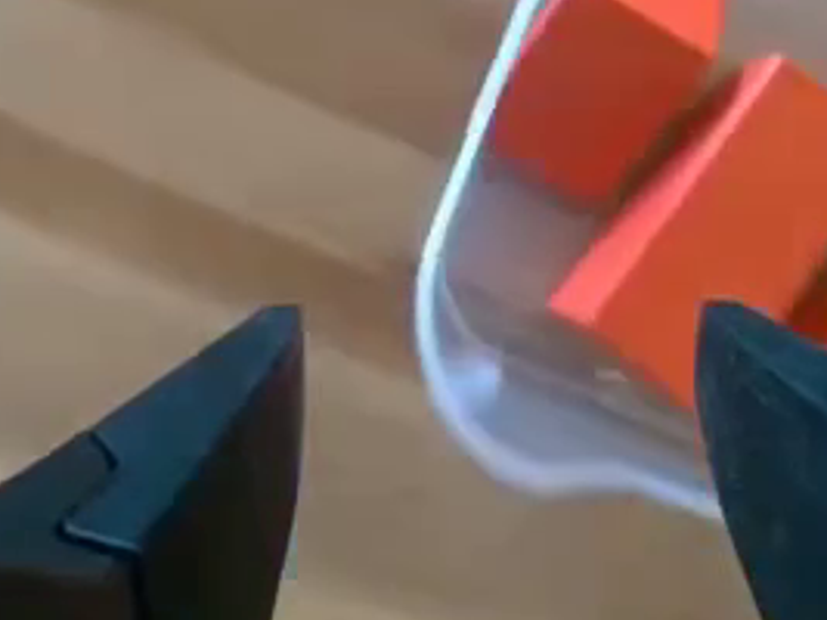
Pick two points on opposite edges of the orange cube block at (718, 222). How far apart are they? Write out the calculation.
Actual span ~ 3.3 cm
Opposite edges: (659, 171), (800, 293)
Apparent span = sqrt((800 - 659)**2 + (293 - 171)**2) = 186 px
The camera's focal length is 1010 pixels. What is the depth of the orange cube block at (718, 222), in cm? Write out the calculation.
Distance from the camera = focal length * actual span / apparent span = 1010 * 3.3 / 186 = 17.9 cm
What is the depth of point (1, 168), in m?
0.200
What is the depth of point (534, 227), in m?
0.211
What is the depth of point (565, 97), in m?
0.184
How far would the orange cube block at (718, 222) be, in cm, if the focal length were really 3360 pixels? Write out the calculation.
Distance from the camera = focal length * actual span / apparent span = 3360 * 3.3 / 186 = 59.6 cm
